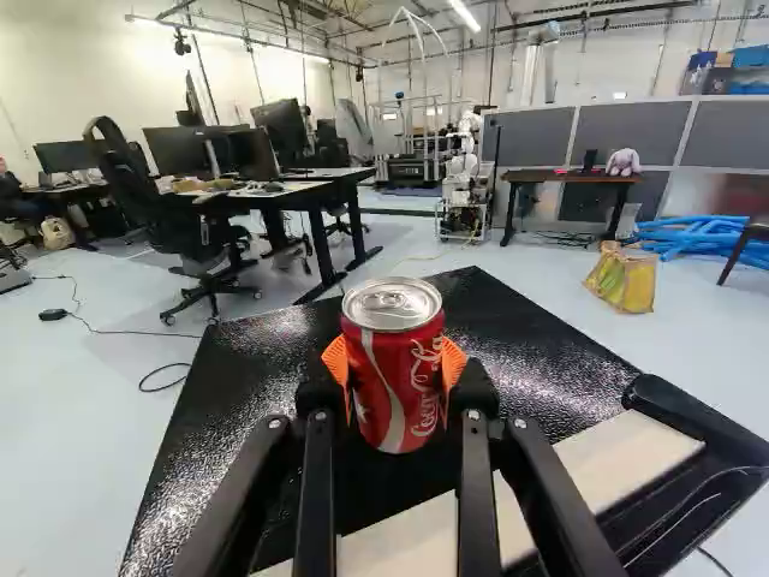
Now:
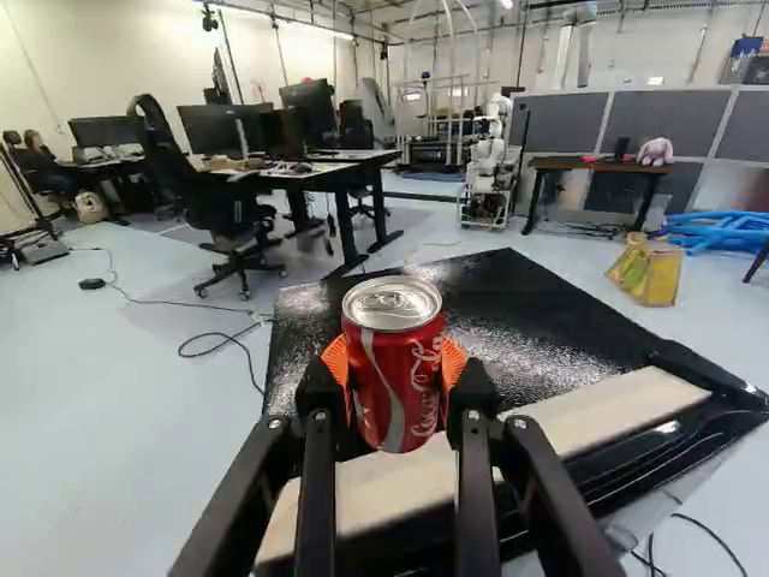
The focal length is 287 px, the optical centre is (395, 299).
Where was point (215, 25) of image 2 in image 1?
[188, 49]
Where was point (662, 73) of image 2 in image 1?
[625, 88]
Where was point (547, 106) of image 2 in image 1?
[517, 122]
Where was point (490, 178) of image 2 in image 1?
[466, 192]
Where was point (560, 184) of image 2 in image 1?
[534, 196]
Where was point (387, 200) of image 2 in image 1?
[364, 216]
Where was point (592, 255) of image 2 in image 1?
[569, 264]
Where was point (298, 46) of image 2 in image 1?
[274, 69]
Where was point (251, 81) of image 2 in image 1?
[228, 103]
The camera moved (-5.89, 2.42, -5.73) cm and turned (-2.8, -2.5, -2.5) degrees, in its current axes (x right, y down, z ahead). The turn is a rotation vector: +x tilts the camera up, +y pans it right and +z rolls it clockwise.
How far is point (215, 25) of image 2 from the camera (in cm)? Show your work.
Same point in image 1: (188, 49)
Lens distortion: too large to triangulate
Estimated depth ≈ 436.9 cm
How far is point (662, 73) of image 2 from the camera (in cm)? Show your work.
Same point in image 1: (625, 88)
Lens distortion: too large to triangulate
Estimated depth ≈ 520.5 cm
